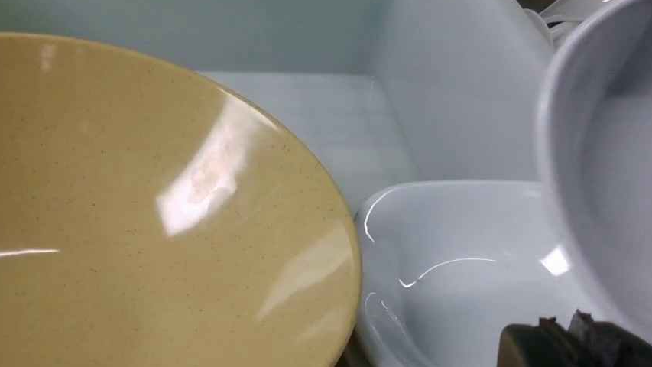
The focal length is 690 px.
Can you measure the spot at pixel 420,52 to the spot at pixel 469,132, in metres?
It comes to 0.115m.
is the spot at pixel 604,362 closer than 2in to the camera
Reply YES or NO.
NO
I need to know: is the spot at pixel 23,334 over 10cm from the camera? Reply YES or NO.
YES
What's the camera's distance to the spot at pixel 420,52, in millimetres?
I'd estimate 560mm.
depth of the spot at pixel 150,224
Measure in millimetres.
Around 335mm.
